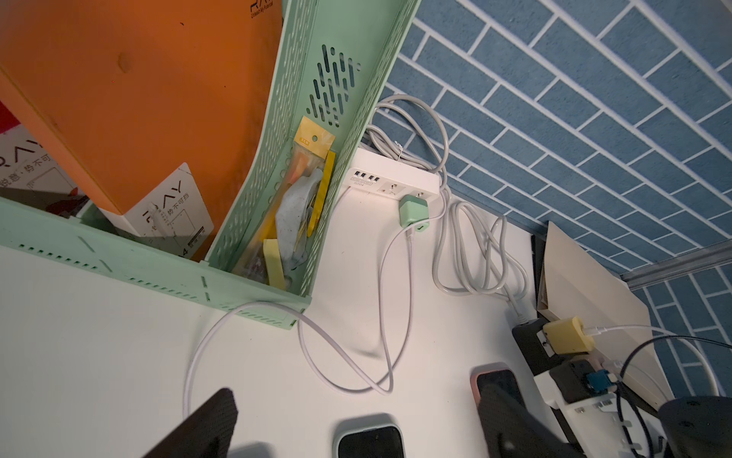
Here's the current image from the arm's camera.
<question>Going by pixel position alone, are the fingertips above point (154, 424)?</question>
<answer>yes</answer>
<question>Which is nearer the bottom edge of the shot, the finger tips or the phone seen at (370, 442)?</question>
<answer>the phone seen at (370, 442)</answer>
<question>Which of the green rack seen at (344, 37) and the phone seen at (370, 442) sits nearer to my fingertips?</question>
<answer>the phone</answer>
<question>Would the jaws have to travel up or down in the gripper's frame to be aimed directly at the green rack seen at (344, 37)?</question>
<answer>up</answer>
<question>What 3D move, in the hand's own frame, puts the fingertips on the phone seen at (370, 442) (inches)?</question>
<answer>right by 0.5 in, down by 7.5 in, forward by 3.2 in</answer>
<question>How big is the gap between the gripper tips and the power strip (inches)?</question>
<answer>12.2 in</answer>
